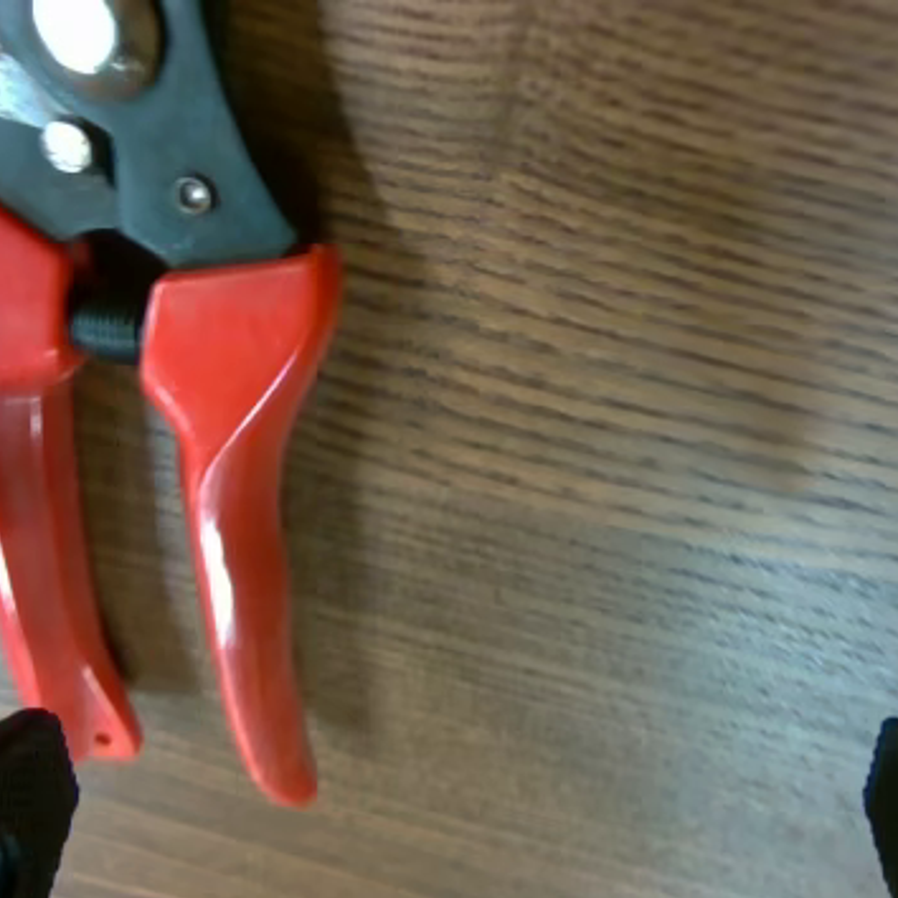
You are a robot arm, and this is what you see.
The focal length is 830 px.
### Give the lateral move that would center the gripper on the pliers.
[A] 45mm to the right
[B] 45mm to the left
B

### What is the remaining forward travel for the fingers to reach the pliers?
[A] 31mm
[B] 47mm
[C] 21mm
A

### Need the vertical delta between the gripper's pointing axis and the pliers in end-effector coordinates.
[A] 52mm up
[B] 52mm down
A

